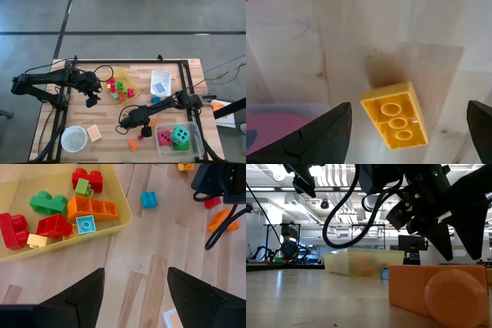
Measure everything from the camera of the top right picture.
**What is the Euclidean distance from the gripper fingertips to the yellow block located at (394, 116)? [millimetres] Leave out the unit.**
38

